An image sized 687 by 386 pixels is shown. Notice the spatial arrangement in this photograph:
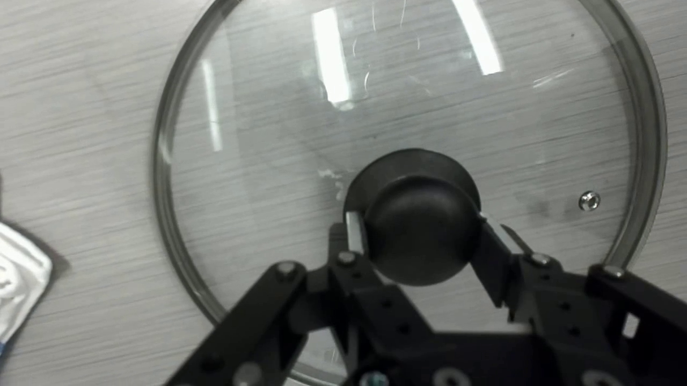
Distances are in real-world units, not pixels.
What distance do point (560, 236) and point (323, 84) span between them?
148 mm

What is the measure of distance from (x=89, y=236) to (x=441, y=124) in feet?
0.65

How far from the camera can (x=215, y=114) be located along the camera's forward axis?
196mm

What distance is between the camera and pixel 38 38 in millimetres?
187

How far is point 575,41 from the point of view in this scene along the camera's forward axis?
18.3 cm

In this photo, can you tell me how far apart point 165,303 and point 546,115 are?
9.02 inches

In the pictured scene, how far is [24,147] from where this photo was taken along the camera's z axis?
202mm

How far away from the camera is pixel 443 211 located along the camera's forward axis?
14.7 centimetres

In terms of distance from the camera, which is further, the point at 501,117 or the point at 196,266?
the point at 196,266

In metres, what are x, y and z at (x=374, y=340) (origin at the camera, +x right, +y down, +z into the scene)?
(0.006, 0.032, 0.088)

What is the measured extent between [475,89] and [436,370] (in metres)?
0.15

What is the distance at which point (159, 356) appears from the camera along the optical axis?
0.776ft

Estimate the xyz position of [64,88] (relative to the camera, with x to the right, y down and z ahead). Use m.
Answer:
(-0.138, -0.052, 0.193)

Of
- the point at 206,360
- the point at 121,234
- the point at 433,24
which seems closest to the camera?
the point at 206,360

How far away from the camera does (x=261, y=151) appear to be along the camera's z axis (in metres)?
0.20

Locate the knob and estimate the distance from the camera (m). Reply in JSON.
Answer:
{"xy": [417, 230], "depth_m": 0.149}

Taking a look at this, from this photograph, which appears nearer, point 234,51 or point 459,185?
point 459,185

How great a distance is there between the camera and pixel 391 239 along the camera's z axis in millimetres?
150
